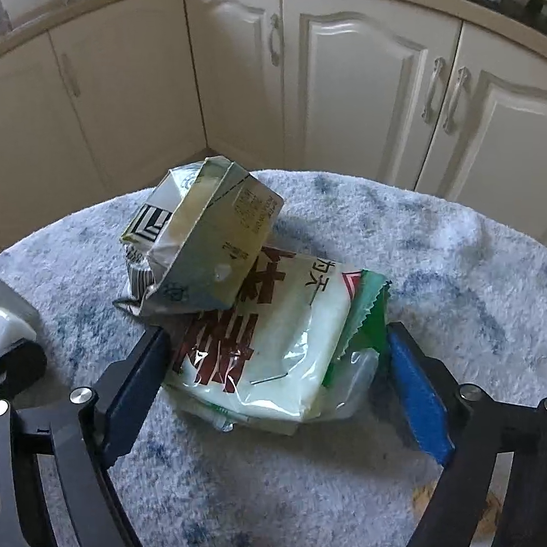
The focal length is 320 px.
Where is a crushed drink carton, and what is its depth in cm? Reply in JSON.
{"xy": [202, 246], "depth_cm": 10.8}
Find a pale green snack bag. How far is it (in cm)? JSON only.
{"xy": [275, 350], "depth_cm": 9.9}
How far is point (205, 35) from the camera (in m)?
0.81
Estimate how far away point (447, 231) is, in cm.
14.9
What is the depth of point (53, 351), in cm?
11.4
